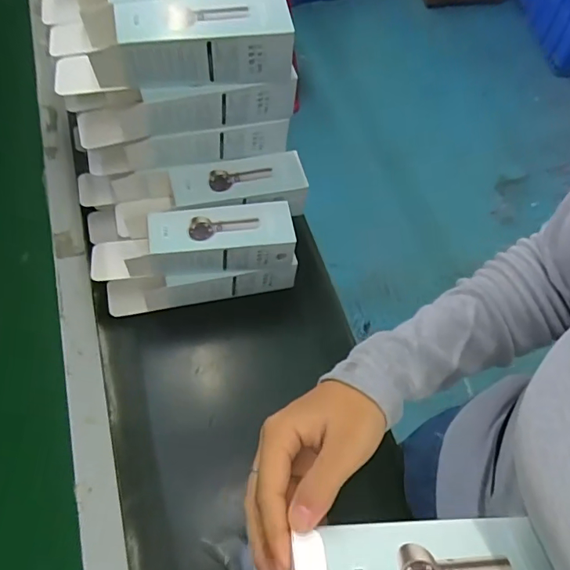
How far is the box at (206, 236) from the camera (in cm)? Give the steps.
Endpoints: (91, 252), (295, 234)
True size ≈ 23.7 cm
Size in pixels = √((295 − 91)² + (252 − 234)²) = 205 px
Focal length ≈ 500 px
Depth = focal length × true size ÷ size in pixels = 500 × 23.7 ÷ 205 = 57.8 cm
